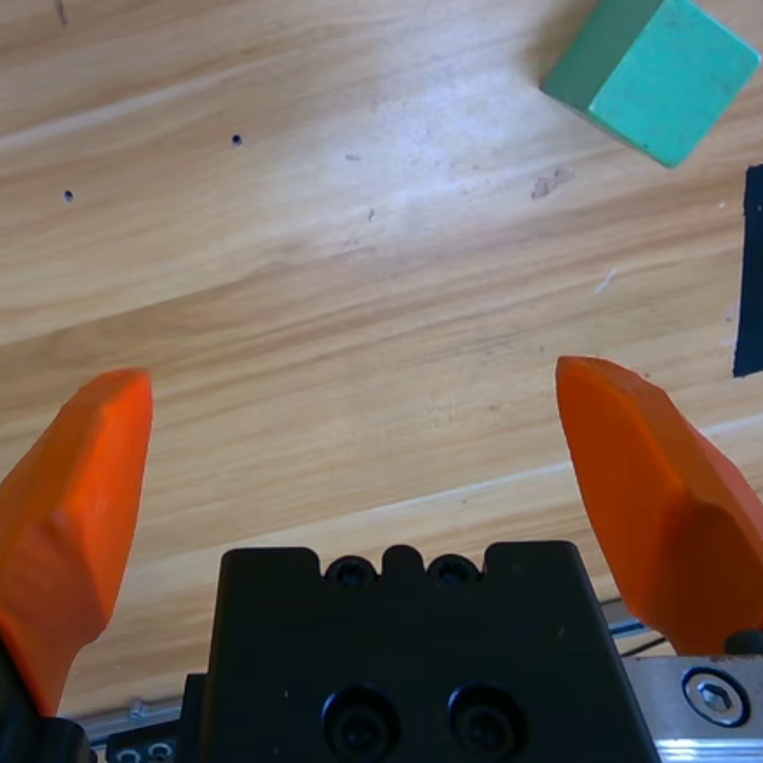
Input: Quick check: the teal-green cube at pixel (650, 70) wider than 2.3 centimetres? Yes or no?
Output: yes
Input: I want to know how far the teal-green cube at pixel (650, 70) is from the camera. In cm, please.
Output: approx. 21 centimetres
